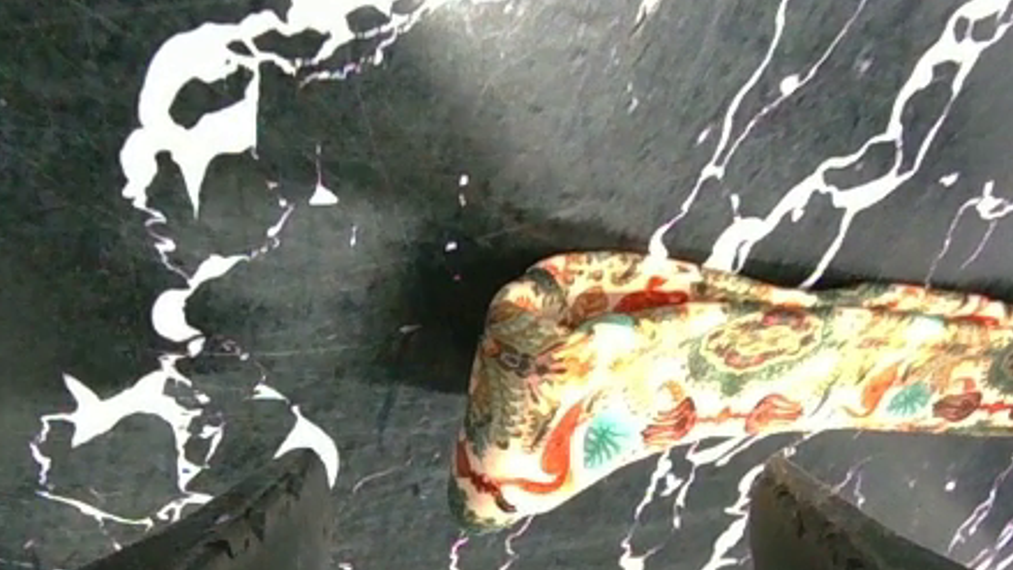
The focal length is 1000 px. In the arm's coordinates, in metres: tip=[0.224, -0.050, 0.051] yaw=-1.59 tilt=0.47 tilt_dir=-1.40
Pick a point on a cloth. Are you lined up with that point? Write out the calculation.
Cloth: pixel (647, 356)
Where the gripper would land: (515, 438)
Gap right in the image ~ 0.029 m
Gap up in the image ~ -0.002 m
Image right, in the arm's axes = (cos(yaw), sin(yaw)) = (cos(-1.59), sin(-1.59)) = (-0.019, -1.000)
Image up, in the arm's axes = (-sin(yaw), cos(yaw)) = (1.000, -0.019)
Move = gap right * image right + gap up * image up = 0.029 * (-0.019, -1.000) + (-0.002) * (1.000, -0.019) = (-0.003, -0.029) m
Target = tip + move = (0.224, -0.050) + (-0.003, -0.029) = (0.221, -0.079) m
Distance to move = sqrt((-0.003)**2 + (-0.029)**2) = 0.029 m
Lined up (within 0.02 m)? 0.029 >= 0.02, so no
